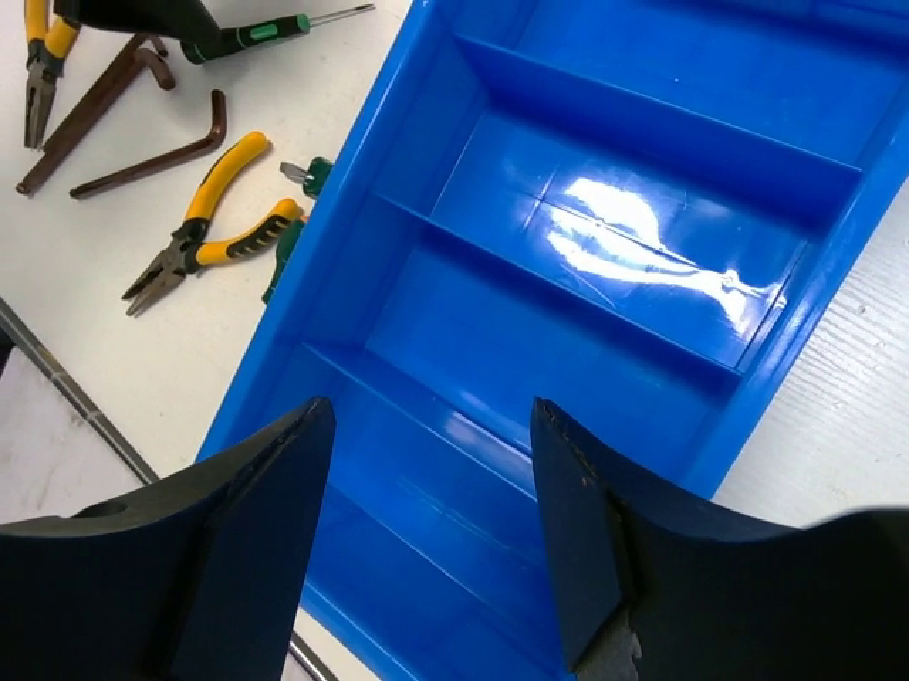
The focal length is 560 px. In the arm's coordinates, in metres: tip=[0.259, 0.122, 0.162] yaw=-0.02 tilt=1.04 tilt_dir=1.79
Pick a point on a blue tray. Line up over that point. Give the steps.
Blue tray: at (601, 206)
Spot straight below the gripper: (552, 410)
Gap right in the picture ≈ 0.029 m
Gap up in the picture ≈ 0.104 m
Picture right, in the arm's axes = (cos(yaw), sin(yaw)) = (cos(-0.02), sin(-0.02)) = (1.000, -0.020)
Picture up, in the arm's axes = (-sin(yaw), cos(yaw)) = (0.020, 1.000)
Move = gap right × picture right + gap up × picture up = 0.029 × (1.000, -0.020) + 0.104 × (0.020, 1.000) = (0.031, 0.103) m
Target = tip + move = (0.259, 0.122) + (0.031, 0.103) = (0.290, 0.225) m
Length of the move = √(0.031² + 0.103²) = 0.108 m
Lined up before the move (within 0.02 m)? 0.108 ≥ 0.02, so no
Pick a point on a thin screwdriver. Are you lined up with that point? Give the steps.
Thin screwdriver: at (242, 39)
Spot straight below the gripper: (552, 410)
Gap right in the picture ≈ -0.205 m
Gap up in the picture ≈ 0.251 m
Picture right, in the arm's axes = (cos(yaw), sin(yaw)) = (cos(-0.02), sin(-0.02)) = (1.000, -0.020)
Picture up, in the arm's axes = (-sin(yaw), cos(yaw)) = (0.020, 1.000)
Move = gap right × picture right + gap up × picture up = -0.205 × (1.000, -0.020) + 0.251 × (0.020, 1.000) = (-0.200, 0.255) m
Target = tip + move = (0.259, 0.122) + (-0.200, 0.255) = (0.059, 0.377) m
Length of the move = √((-0.200)² + 0.255²) = 0.324 m
Lined up (within 0.02 m)? 0.324 ≥ 0.02, so no
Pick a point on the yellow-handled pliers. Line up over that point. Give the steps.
Yellow-handled pliers: at (188, 254)
Spot straight below the gripper: (552, 410)
Gap right in the picture ≈ -0.247 m
Gap up in the picture ≈ 0.105 m
Picture right, in the arm's axes = (cos(yaw), sin(yaw)) = (cos(-0.02), sin(-0.02)) = (1.000, -0.020)
Picture up, in the arm's axes = (-sin(yaw), cos(yaw)) = (0.020, 1.000)
Move = gap right × picture right + gap up × picture up = -0.247 × (1.000, -0.020) + 0.105 × (0.020, 1.000) = (-0.245, 0.110) m
Target = tip + move = (0.259, 0.122) + (-0.245, 0.110) = (0.014, 0.232) m
Length of the move = √((-0.245)² + 0.110²) = 0.269 m
Lined up before the move (within 0.02 m)? 0.269 ≥ 0.02, so no
